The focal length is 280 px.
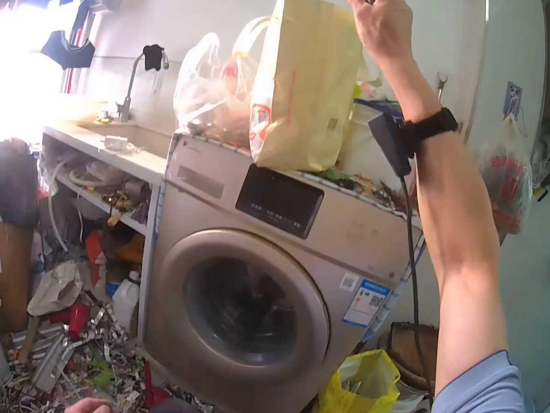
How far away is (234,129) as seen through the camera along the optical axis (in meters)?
0.668

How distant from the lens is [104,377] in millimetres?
726

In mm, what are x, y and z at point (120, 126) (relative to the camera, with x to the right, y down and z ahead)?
(-778, -416, 1234)

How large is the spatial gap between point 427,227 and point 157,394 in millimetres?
970

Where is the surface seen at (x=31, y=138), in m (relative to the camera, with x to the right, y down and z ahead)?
(-1.249, -0.365, 1.013)

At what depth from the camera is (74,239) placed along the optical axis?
4.014 ft

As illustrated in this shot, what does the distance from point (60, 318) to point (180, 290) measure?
0.677 m

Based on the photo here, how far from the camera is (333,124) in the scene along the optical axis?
0.515 meters

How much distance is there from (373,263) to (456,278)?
28.0cm

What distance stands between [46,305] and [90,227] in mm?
451

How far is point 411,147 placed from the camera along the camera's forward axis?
27.2cm

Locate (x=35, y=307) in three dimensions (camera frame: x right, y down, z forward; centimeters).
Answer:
(-95.3, 42.1, 76.4)

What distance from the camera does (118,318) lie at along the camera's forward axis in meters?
0.910

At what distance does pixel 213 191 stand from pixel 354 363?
2.205 ft

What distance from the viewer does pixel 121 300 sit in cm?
88.8

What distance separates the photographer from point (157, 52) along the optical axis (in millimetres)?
1122

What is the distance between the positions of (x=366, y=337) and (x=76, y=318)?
971 millimetres

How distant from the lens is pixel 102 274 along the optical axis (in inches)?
45.02
